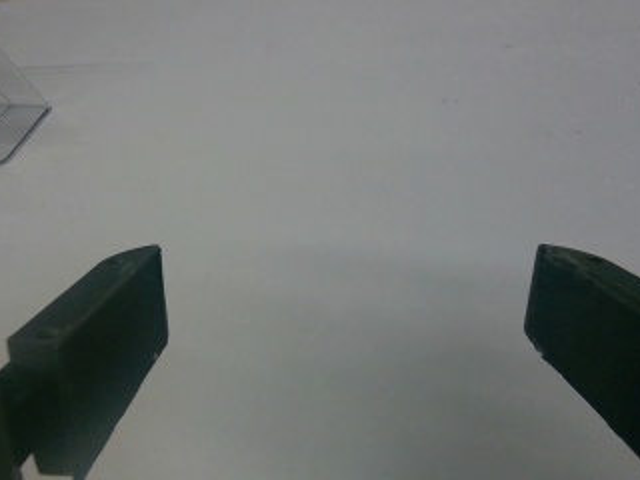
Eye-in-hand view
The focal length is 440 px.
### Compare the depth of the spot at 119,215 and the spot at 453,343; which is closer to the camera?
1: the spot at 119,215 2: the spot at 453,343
2

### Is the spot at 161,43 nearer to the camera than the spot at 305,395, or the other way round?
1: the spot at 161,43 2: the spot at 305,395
2

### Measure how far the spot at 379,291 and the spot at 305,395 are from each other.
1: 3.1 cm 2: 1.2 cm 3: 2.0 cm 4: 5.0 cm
4

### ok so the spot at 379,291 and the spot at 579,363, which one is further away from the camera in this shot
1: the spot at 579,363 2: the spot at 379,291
2

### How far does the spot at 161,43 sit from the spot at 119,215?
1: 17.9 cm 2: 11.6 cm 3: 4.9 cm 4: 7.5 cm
1

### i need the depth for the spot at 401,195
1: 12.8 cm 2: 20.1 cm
2

